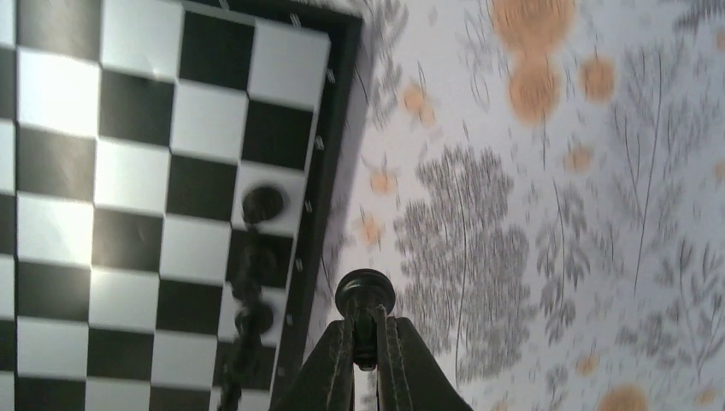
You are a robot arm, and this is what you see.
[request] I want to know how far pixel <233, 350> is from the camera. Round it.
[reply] 20cm
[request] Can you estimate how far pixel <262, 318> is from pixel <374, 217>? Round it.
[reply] 8cm
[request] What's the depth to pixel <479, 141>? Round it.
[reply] 20cm
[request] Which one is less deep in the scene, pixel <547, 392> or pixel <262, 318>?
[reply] pixel <262, 318>
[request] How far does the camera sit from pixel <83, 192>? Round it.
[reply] 17cm
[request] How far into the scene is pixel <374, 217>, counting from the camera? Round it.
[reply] 21cm
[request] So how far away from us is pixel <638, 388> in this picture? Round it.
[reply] 26cm
